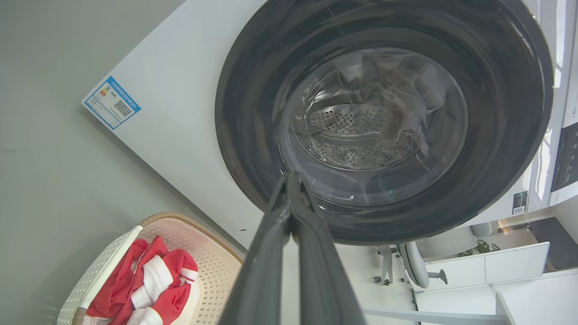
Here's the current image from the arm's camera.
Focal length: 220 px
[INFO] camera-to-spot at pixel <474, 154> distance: 13.0 inches
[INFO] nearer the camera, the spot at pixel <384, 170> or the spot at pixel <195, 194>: the spot at pixel <384, 170>
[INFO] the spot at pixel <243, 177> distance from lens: 16.6 inches
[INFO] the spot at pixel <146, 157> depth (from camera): 19.1 inches
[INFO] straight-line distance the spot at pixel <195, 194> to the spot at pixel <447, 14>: 21.7 inches
